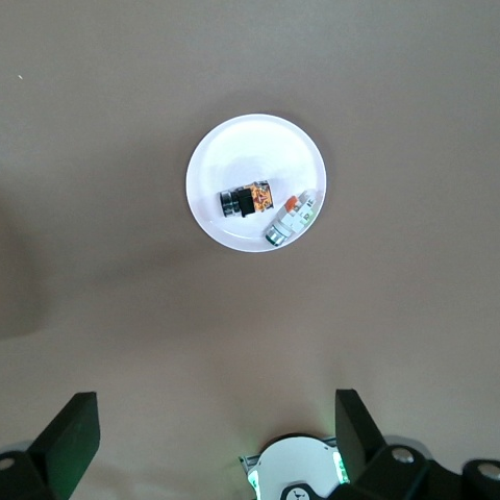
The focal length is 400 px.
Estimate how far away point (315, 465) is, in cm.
68.4
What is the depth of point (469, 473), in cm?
9.6
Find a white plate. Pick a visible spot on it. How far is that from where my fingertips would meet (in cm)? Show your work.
Where the fingertips would meet: at (216, 398), depth ~ 16.4 cm
White plate: at (251, 148), depth ~ 52.7 cm
Forward = object depth - fingertip depth = 52.7 - 16.4 = 36.3 cm
Right of the fingertips ~ 2.2 cm
Down from the fingertips ~ -19.5 cm
Distance = sqrt(forward**2 + right**2 + down**2) = sqrt(36.3**2 + 2.2**2 + (-19.5)**2) = 41.3 cm
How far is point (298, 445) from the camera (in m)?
0.709
